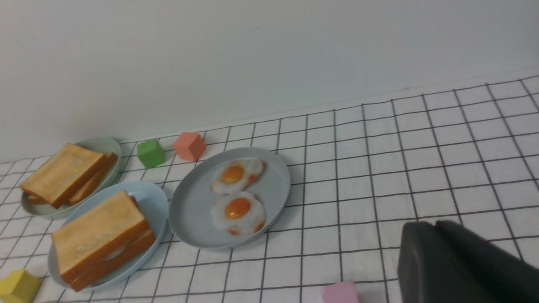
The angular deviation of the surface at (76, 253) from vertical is 78°.
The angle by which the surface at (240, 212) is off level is 10°.
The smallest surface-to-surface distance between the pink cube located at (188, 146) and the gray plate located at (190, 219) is 37mm.
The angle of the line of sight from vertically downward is 48°.
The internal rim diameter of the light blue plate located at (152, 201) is 184mm.
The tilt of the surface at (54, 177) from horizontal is 0°.
